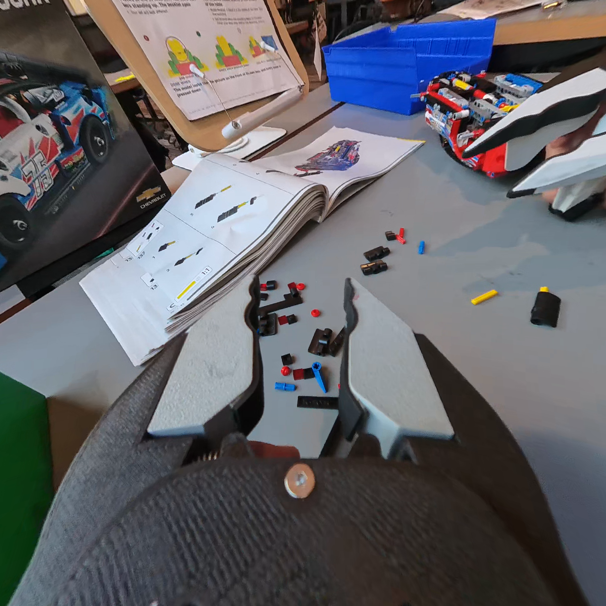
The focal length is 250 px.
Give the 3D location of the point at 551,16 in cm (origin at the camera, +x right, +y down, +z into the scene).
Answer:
(49.6, -57.1, 50.6)

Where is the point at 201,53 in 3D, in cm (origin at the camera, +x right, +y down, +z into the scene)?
(-15.4, -37.7, 38.5)

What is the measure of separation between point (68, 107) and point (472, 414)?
1.625 ft

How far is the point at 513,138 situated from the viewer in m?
0.204

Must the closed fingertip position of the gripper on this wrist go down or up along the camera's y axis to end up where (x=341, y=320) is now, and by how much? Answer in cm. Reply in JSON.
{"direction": "down", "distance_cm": 3.1}

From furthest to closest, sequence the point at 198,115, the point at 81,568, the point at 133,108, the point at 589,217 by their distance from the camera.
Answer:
the point at 133,108 > the point at 198,115 > the point at 589,217 > the point at 81,568

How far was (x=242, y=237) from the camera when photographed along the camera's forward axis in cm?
27.6

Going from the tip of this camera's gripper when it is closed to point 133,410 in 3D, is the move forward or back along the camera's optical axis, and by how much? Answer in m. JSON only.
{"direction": "back", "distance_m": 0.086}

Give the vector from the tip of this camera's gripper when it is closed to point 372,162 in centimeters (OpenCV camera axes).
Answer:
(11.2, -21.3, 25.9)

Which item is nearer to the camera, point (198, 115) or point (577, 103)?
point (577, 103)

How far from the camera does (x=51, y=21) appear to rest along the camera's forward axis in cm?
27.6

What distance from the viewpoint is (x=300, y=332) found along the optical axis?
0.230 m

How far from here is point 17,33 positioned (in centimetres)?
26.5

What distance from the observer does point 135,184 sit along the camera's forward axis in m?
0.398

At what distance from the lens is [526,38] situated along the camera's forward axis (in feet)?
1.728

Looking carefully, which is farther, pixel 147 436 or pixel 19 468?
pixel 19 468

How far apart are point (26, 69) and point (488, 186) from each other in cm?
55.1

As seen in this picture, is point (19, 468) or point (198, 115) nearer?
point (19, 468)

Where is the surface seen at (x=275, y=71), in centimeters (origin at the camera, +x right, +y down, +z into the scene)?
(-5.1, -42.7, 46.9)

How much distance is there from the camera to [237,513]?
4.5cm

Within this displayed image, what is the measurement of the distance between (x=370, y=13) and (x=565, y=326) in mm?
1436

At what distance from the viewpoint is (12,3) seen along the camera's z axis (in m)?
0.255

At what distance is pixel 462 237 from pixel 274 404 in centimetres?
25.6

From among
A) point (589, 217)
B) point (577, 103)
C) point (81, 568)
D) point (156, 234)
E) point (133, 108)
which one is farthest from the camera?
point (133, 108)

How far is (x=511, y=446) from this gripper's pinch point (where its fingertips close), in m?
0.116

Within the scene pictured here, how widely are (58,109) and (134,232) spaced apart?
0.511ft

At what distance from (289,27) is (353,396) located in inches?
101.35
